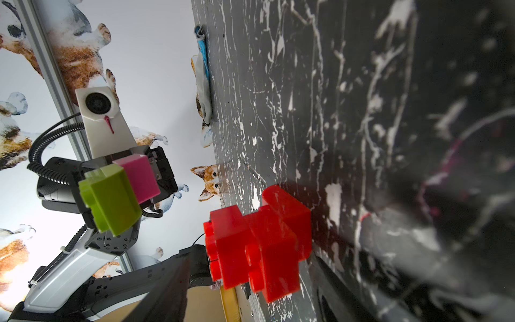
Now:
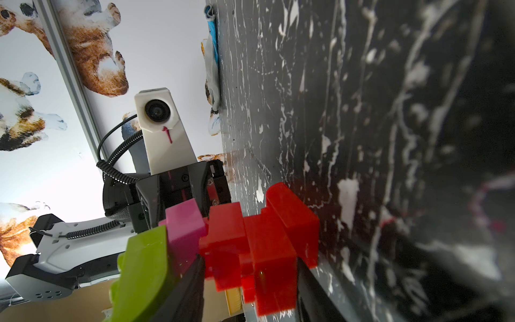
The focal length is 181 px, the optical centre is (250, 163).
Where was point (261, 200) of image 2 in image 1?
[257, 208]
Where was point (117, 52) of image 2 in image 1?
[107, 70]
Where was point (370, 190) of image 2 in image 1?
[351, 192]
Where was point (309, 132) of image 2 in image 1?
[298, 145]
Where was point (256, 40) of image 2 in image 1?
[247, 62]
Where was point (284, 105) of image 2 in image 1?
[275, 120]
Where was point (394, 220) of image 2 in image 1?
[370, 215]
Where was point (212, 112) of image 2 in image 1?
[204, 124]
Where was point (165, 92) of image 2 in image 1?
moved
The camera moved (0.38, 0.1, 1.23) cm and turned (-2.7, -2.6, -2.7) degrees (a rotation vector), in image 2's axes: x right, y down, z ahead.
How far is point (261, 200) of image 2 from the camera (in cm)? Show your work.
Match in image 1: (257, 208)
Lens distortion: small
With the camera's turn undone = (257, 208) rotated by (2.7, 2.6, 2.7) degrees = (263, 200)
Parallax in x = 263 − 261 = 2 px, too small to triangulate
Depth ≈ 21.3 cm
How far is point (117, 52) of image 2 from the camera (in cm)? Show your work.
Match in image 1: (107, 70)
Lens distortion: small, but non-square pixels can throw off triangulation
Depth ≈ 54.1 cm
